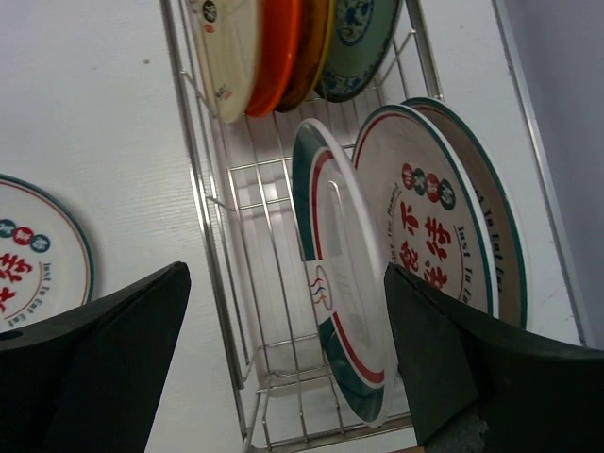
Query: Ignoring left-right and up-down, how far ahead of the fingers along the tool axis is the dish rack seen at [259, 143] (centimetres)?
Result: 22.7
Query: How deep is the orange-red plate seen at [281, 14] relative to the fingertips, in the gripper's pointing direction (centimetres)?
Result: 18.1
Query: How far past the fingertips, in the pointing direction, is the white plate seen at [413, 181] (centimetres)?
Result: 9.9
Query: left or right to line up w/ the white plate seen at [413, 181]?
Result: right
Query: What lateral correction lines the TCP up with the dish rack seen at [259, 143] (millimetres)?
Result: 40 to the left
